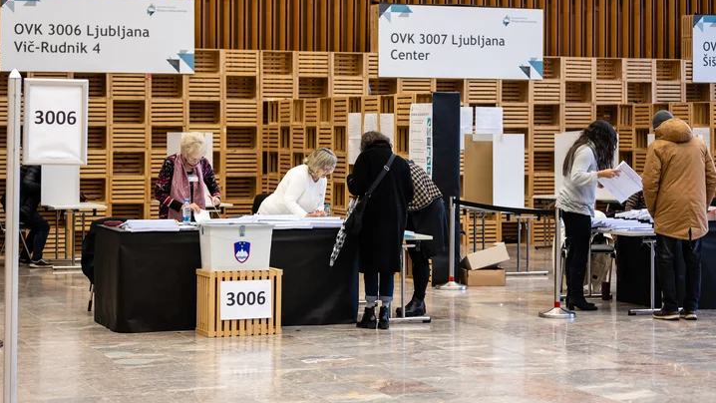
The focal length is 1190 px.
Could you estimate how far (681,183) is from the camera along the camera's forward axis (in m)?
8.16

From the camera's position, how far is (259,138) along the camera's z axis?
1439 cm

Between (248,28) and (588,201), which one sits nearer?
(588,201)

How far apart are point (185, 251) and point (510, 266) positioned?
219 inches

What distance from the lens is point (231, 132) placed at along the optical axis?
14545mm

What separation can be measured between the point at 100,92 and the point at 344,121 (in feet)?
10.8

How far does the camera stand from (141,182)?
13733 mm

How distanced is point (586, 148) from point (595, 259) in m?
1.48

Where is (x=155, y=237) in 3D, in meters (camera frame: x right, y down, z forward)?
(-1.31, 0.23, 7.64)

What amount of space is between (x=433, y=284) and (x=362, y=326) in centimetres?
262

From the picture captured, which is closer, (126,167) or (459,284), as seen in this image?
(459,284)

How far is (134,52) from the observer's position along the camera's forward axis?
13.1 m

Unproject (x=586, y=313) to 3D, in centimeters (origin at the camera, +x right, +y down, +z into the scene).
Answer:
(170, 83, 877)

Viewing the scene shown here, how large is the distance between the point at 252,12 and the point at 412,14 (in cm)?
238

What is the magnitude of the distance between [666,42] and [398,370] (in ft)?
39.6

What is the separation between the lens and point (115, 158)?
13.9 metres

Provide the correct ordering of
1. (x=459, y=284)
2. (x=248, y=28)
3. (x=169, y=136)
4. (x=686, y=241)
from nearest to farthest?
(x=686, y=241)
(x=459, y=284)
(x=169, y=136)
(x=248, y=28)

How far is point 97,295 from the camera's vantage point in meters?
8.15

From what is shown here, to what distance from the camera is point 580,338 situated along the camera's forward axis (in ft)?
24.9

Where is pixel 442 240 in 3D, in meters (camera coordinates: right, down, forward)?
(0.60, 0.28, 8.47)

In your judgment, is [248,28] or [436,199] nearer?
[436,199]

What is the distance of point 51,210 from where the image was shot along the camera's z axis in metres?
13.7

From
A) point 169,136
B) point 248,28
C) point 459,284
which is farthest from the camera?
point 248,28
